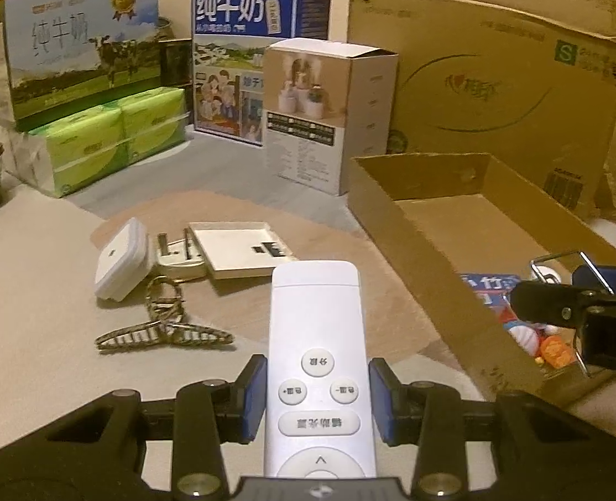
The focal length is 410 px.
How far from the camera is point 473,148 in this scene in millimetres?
531

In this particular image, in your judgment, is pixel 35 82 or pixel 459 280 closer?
pixel 459 280

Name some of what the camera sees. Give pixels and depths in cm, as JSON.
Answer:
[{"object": "big cardboard box", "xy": [491, 63], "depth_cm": 45.9}, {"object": "white product box", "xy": [325, 116], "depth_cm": 48.2}, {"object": "white remote control", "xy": [316, 335], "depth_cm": 15.3}, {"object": "white plug", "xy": [177, 258], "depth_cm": 36.8}, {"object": "white square adapter", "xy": [121, 260], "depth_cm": 31.7}, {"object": "flat white plate", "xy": [243, 249], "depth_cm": 39.6}]

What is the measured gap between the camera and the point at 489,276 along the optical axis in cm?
34.1

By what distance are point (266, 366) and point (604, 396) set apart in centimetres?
29.9

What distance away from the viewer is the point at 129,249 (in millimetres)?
319

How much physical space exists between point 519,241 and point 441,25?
0.299 m

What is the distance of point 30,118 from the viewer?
0.464 metres

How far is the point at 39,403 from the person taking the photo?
24.1 centimetres

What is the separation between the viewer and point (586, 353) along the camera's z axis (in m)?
0.112

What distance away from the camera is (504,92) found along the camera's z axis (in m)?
0.468

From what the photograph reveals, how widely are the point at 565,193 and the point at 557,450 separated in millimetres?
538

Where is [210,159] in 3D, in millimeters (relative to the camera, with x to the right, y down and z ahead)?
(-149, -140, 612)

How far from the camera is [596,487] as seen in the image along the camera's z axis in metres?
0.047

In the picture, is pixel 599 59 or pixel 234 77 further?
pixel 234 77

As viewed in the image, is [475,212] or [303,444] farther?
[475,212]

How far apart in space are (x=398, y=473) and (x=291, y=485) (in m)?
0.199

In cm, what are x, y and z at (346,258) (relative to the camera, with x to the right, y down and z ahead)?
(3.8, 0.8, 41.4)
